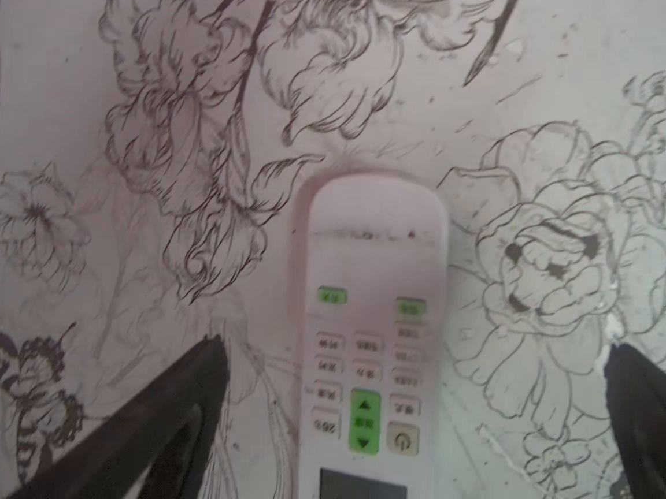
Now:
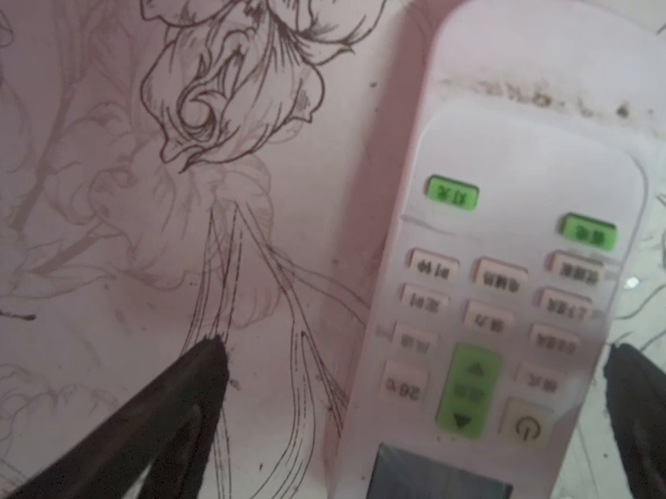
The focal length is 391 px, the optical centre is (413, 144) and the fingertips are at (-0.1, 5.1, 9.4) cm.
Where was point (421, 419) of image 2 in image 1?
[340, 446]
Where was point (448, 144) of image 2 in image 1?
[324, 267]
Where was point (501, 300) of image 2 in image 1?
[370, 357]
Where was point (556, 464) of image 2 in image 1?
[430, 467]
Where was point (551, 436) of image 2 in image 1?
[418, 445]
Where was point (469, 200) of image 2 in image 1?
[341, 298]
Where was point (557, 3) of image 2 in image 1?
[370, 179]
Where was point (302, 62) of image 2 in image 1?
[251, 225]
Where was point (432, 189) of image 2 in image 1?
[320, 295]
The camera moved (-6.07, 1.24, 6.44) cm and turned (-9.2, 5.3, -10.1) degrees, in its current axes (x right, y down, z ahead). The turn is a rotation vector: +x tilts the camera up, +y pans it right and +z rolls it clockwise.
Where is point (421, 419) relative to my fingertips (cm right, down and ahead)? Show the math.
In image 1: (340, 446)
Lens distortion: small
With the camera's turn undone = (340, 446) rotated by (9.2, -5.3, 10.1) degrees = (268, 344)
Shift in x = 268 - 421 = -153 px
Pixels from centre = 268 - 413 = -145 px
Depth = (focal length * move right - pixels from centre * move ahead) / shift = (391 * (-6.07) - (-145) * 6.44) / (-153) = (-2373.37 - (-933.8)) / (-153) = -1439.57 / (-153) = 9.4 cm
Right of the camera: about 0.2 cm
Down from the camera: about 6.2 cm
From the fingertips = (right, down, depth) - fingertips = (0.2, 6.2, 9.4) - (-0.1, 5.1, 9.4) = (0.3, 1.1, 0.0) cm
Is that point where the fingertips would close? maybe
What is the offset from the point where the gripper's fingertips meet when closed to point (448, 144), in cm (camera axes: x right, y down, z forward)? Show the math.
In image 1: (324, 267)
Lens distortion: small
With the camera's turn undone = (324, 267) rotated by (9.2, -5.3, 10.1) degrees = (274, 183)
Shift in x = 274 - 448 = -174 px
Pixels from centre = 274 - 413 = -139 px
Depth = (focal length * move right - pixels from centre * move ahead) / shift = (391 * (-6.07) - (-139) * 6.44) / (-174) = (-2373.37 - (-895.16)) / (-174) = -1478.21 / (-174) = 8.5 cm
Right of the camera = (x - centre x) * depth / focal length = (448 - 413) * 8.5 / 391 = 0.8 cm
Down from the camera = (y - centre y) * depth / focal length = (144 - 144) * 8.5 / 391 = 0.0 cm
From the fingertips = (right, down, depth) - fingertips = (0.8, 0.0, 8.5) - (-0.1, 5.1, 9.4) = (0.9, -5.1, -0.9) cm
Is that point where the fingertips would close? no
